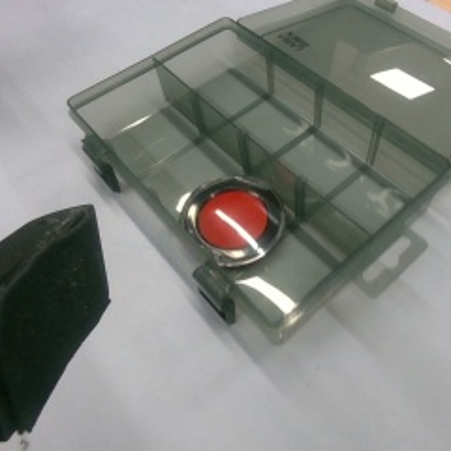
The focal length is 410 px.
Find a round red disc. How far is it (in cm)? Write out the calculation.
Location: (232, 217)
Edges: (198, 219), (267, 219)
Apparent size = 267 − 198 = 69 px
True size ≈ 4.1 cm
Depth = focal length × true size ÷ apparent size = 410 × 4.1 ÷ 69 = 24.4 cm
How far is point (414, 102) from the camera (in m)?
0.30
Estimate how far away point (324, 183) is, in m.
0.26
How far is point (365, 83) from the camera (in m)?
0.31
